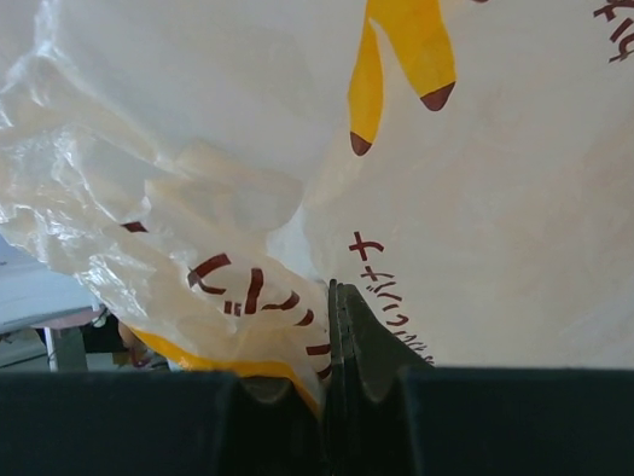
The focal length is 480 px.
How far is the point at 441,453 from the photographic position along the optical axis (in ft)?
0.099

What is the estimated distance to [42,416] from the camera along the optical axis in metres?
0.033

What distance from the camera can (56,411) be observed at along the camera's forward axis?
34mm

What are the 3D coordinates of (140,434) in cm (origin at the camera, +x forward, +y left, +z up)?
(3.2, 1.2, -1.3)

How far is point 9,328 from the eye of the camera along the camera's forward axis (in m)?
0.470

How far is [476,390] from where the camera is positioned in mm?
33

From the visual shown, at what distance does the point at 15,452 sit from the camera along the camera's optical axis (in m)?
0.032

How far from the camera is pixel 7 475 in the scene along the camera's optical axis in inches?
1.21

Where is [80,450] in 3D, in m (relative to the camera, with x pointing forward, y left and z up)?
(0.032, 0.016, -0.014)

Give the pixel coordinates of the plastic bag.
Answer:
(187,82)

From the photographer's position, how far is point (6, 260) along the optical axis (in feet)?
1.476
